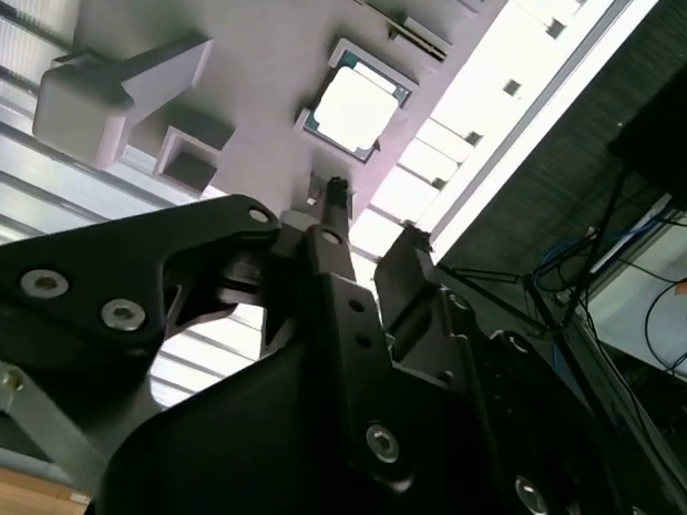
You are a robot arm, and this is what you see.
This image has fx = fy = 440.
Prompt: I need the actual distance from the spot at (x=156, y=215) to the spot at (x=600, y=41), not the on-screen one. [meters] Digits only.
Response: 0.294

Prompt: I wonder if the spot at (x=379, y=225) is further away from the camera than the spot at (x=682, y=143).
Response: no

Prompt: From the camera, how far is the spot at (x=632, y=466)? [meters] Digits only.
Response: 0.089

